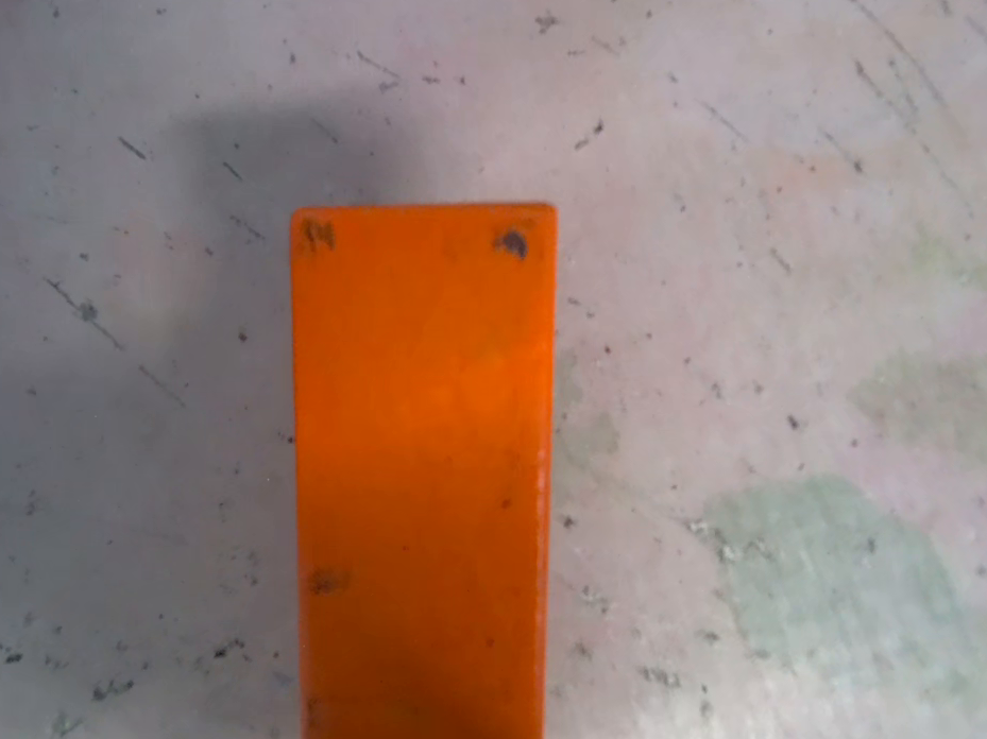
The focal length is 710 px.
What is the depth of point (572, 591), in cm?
11.8
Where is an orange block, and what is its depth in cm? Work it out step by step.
Position in the image: (426, 287)
Opposite edges: (301, 587), (545, 587)
Span in pixels = 545 - 301 = 244 px
Physical span: about 2.6 cm
Depth = focal length * physical span / span in pixels = 710 * 2.6 / 244 = 7.6 cm
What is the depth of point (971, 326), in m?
0.12
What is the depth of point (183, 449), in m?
0.12
